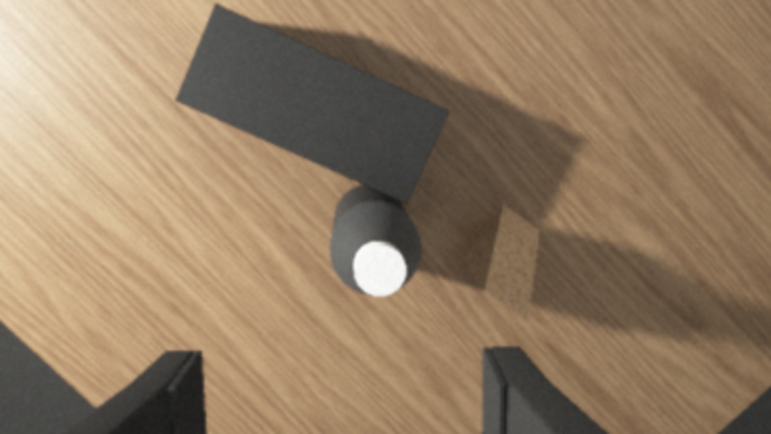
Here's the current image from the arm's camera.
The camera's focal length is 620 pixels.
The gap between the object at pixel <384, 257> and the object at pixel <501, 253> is 5.9 centimeters.
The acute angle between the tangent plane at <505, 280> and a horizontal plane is 57 degrees.
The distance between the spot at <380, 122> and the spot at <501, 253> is 14.7 centimeters.
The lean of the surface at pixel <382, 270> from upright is 90 degrees.
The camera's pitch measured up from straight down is 10 degrees.
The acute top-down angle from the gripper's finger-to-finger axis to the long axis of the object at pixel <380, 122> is 25 degrees.
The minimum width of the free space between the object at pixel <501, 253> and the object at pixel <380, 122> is 8.2 centimeters.
